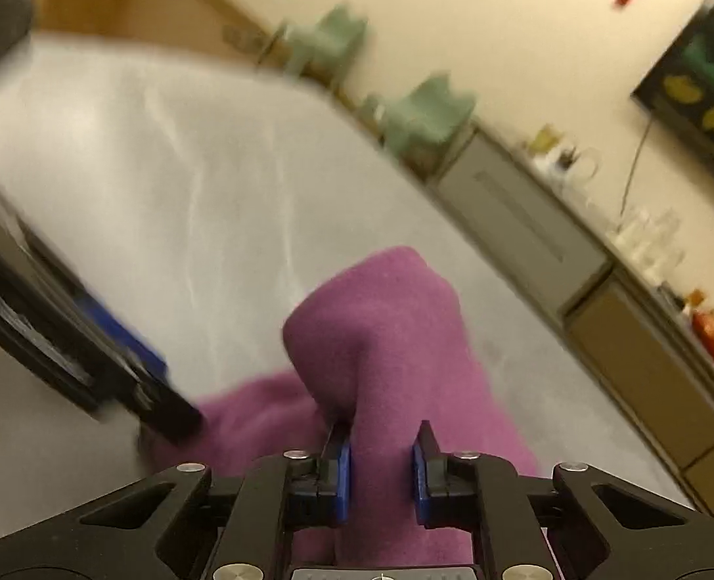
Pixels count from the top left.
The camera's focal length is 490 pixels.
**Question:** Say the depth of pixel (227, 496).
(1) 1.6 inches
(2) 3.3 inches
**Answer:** (2)

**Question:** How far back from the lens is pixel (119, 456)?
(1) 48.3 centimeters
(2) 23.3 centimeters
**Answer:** (2)

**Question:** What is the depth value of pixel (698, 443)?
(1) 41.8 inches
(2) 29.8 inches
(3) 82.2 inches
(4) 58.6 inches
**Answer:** (1)

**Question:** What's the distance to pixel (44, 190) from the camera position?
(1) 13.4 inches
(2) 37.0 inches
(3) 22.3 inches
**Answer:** (1)

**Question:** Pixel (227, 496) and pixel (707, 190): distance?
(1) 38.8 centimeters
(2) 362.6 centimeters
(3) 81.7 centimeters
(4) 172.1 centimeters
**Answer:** (4)

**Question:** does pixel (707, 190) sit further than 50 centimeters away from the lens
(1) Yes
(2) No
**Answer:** (1)

